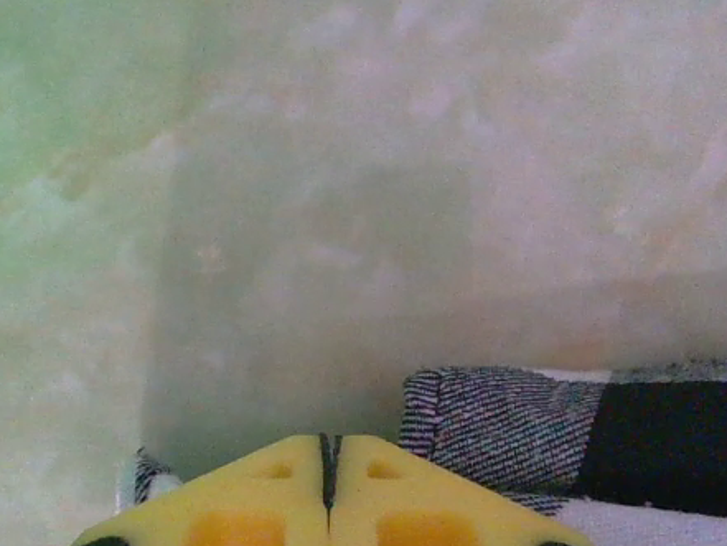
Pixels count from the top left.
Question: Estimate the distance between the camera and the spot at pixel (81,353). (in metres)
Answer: 0.122 meters or so.

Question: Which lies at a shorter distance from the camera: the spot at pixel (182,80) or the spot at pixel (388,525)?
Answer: It looks like the spot at pixel (388,525) is nearer.

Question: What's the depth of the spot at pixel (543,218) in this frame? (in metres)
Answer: About 0.117 meters from the camera.

